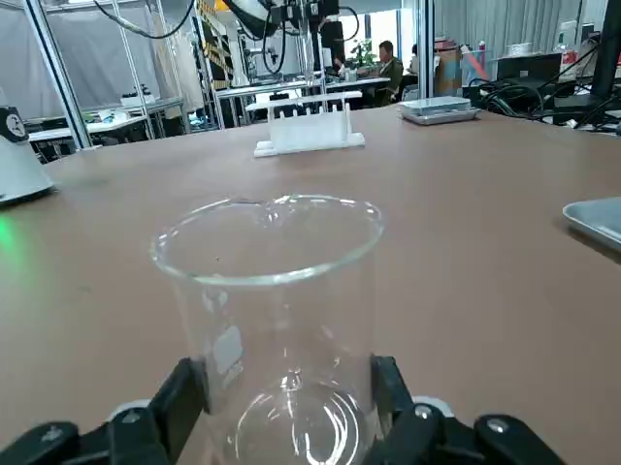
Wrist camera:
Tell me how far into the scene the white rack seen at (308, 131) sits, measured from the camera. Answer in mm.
743 millimetres

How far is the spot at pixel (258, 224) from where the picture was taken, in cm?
17.1 centimetres

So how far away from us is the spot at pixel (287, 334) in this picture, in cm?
15.1 centimetres

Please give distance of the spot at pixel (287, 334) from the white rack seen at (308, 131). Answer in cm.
64.0 centimetres

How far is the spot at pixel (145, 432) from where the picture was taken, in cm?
9.4 centimetres

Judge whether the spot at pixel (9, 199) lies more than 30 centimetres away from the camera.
yes

